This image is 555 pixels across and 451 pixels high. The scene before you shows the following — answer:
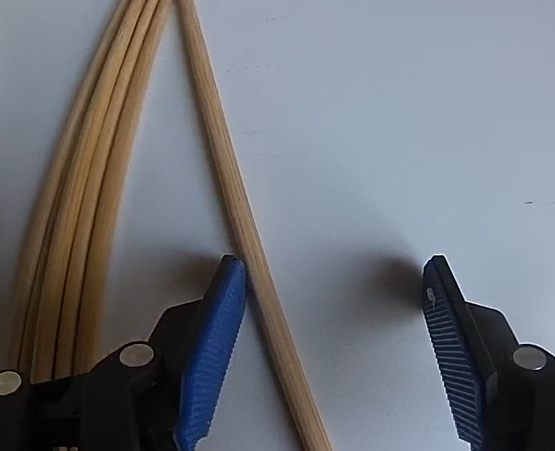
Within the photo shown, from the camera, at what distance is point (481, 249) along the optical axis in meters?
0.124

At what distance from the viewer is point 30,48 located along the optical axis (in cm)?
17.6

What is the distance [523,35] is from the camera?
0.482 feet

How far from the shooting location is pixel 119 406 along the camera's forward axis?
0.070m

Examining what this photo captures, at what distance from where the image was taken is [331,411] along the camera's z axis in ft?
0.380

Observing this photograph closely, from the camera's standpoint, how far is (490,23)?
15.1cm

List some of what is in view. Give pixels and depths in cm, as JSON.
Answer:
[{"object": "single chopstick", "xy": [251, 246], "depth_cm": 13.2}]

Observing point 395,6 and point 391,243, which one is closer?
point 391,243

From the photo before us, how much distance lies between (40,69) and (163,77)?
64 millimetres

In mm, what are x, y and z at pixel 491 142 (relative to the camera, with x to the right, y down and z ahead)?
(70, -26, 135)

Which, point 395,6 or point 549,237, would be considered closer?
point 549,237

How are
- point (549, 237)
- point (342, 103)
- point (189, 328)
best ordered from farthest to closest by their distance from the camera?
point (342, 103) > point (549, 237) > point (189, 328)

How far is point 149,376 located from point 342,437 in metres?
0.061

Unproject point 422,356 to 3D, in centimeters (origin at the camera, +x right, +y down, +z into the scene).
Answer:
(3.9, 3.7, 11.7)

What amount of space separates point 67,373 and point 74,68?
0.119 meters

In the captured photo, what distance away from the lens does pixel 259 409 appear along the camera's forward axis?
4.65 inches

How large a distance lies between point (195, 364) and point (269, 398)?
0.044 m

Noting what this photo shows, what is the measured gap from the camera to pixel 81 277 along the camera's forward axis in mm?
134
